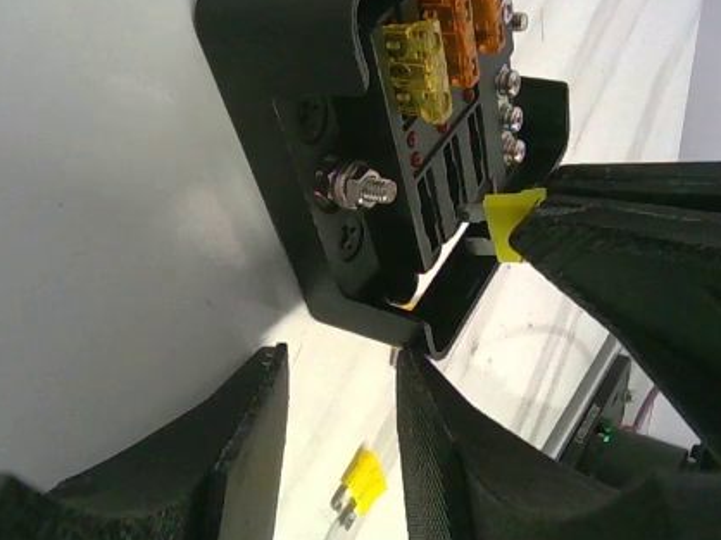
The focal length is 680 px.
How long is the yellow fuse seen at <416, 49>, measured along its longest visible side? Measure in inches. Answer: 0.7 inches
